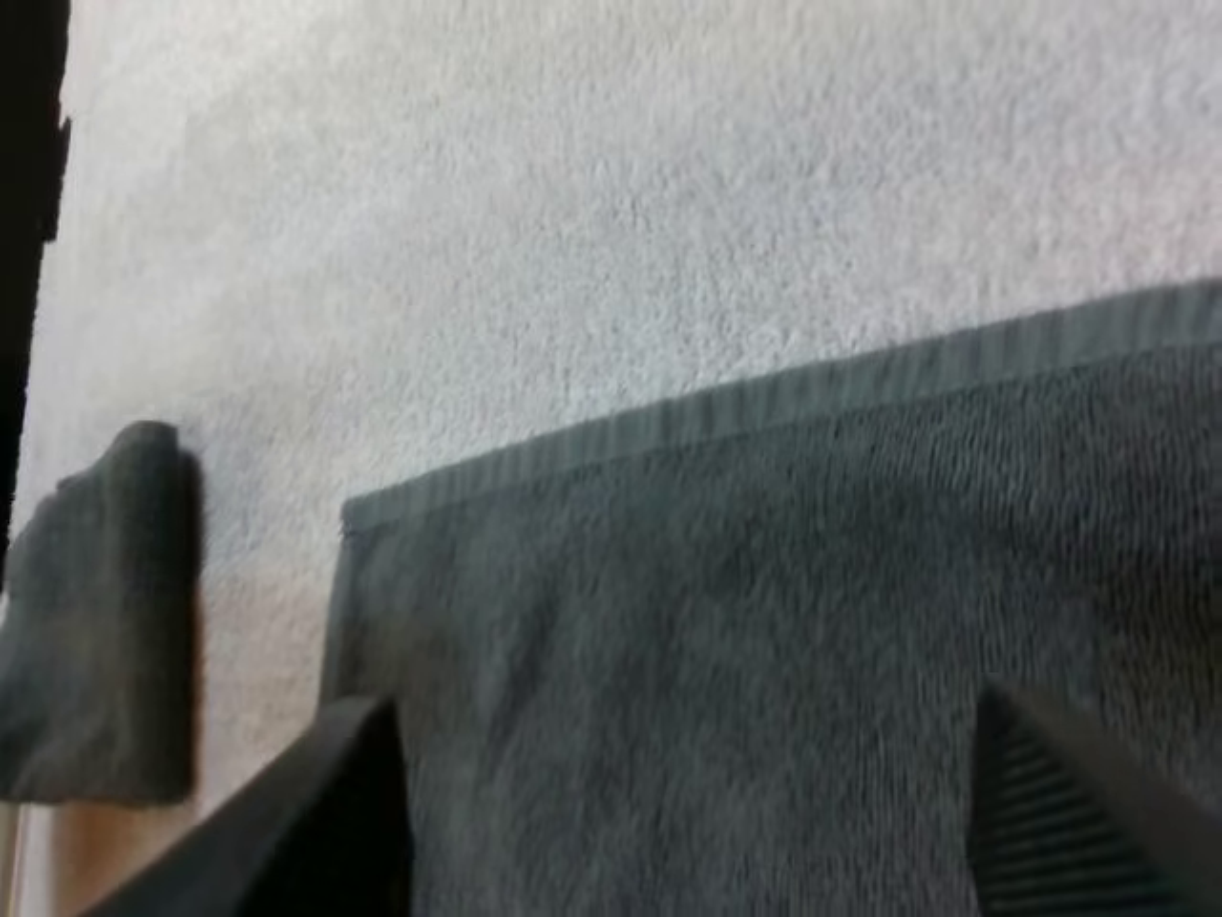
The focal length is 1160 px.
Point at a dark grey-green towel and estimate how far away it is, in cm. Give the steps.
Position in the image: (100, 629)
Opposite edges: (94, 798), (100, 458)
Size in pixels = √((100 - 94)² + (798 - 458)²) = 340 px
True size ≈ 13.7 cm
Distance = focal length · true size / size in pixels = 1160 · 13.7 / 340 = 46.7 cm
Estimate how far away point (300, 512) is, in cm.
43.1
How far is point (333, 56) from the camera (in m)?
0.454
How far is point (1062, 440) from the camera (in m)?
0.221
